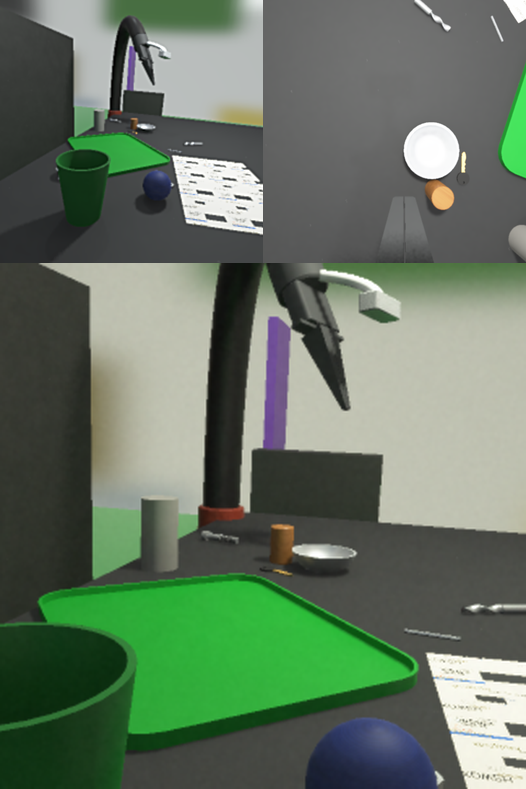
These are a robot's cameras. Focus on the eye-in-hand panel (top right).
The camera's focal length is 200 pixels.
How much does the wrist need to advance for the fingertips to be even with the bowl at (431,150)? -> about 7 in
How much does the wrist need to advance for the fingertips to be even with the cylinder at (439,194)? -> about 5 in
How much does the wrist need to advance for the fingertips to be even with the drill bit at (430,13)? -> about 12 in
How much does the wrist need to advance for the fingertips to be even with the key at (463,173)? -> about 7 in
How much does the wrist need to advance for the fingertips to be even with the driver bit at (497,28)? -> about 12 in
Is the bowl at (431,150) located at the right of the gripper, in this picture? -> yes
